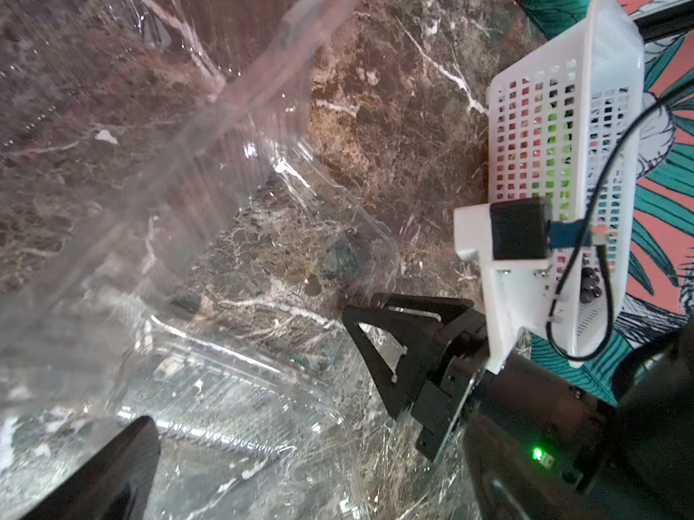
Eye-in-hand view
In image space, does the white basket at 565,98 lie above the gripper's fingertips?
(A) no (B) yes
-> B
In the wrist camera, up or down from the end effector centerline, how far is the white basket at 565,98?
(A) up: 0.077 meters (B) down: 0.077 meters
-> A
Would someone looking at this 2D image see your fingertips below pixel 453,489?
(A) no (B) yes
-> A
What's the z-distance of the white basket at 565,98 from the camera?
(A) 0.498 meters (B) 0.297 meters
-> B
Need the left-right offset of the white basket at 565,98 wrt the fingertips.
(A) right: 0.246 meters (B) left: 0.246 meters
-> A
